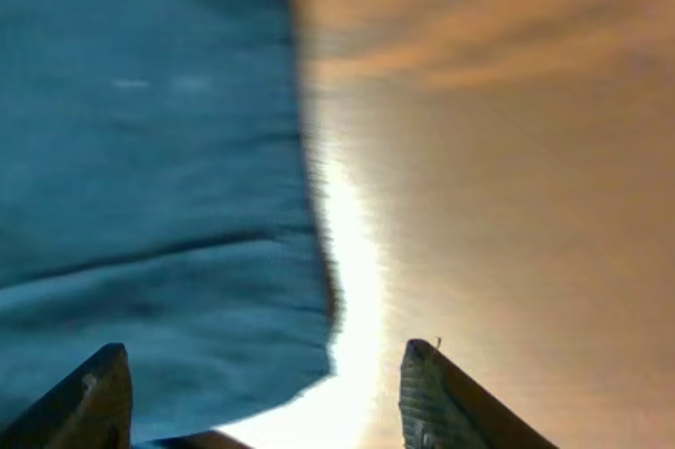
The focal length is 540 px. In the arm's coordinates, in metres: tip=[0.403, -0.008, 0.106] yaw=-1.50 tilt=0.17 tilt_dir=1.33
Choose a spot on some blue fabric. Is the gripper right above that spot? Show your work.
Blue fabric: at (20, 140)
Where the gripper would land: (317, 165)
Error right in the picture ≈ -0.123 m
Error up in the picture ≈ 0.003 m
Picture right, in the arm's axes = (cos(yaw), sin(yaw)) = (cos(-1.50), sin(-1.50)) = (0.071, -0.997)
Picture up, in the arm's axes = (-sin(yaw), cos(yaw)) = (0.997, 0.071)
Move = error right × picture right + error up × picture up = -0.123 × (0.071, -0.997) + 0.003 × (0.997, 0.071) = (-0.006, 0.123) m
New position = tip + move = (0.403, -0.008) + (-0.006, 0.123) = (0.397, 0.115) m
Distance to move = √((-0.006)² + 0.123²) = 0.123 m
Lined up (within 0.02 m)? 0.123 ≥ 0.02, so no
